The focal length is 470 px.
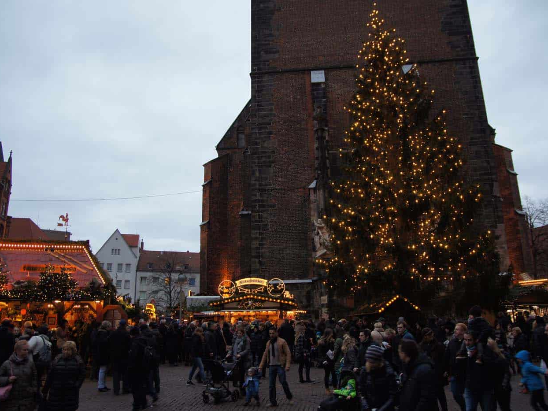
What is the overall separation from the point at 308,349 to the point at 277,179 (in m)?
13.0

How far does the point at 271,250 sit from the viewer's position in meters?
24.7

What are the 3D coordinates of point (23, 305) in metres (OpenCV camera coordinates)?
(-8.38, 3.34, 15.52)

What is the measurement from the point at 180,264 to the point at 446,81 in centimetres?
5735

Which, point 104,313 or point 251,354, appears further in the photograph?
point 104,313

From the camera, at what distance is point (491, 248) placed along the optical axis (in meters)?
17.4

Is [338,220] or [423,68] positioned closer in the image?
[338,220]

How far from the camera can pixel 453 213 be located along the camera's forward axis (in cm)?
1752

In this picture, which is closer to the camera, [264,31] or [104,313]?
[104,313]

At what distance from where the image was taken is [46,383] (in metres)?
7.45

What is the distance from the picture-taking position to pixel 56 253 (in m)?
17.0

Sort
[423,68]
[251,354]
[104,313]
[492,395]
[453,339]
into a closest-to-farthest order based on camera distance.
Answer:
1. [492,395]
2. [453,339]
3. [251,354]
4. [104,313]
5. [423,68]

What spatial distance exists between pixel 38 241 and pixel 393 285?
1314 centimetres

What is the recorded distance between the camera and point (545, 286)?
64.7 feet

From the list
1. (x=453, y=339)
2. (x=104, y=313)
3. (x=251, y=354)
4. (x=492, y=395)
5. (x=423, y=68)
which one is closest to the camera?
(x=492, y=395)

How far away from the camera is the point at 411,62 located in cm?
2625

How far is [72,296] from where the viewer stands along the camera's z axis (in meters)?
15.2

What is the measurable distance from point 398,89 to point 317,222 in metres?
6.91

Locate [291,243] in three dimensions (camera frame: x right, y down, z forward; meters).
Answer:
(0.92, 2.03, 24.73)

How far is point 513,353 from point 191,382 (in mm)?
8700

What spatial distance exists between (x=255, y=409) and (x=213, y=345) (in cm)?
269

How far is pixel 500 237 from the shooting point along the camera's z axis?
70.5 feet

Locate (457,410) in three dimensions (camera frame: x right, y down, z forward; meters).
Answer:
(3.39, 3.78, 8.66)
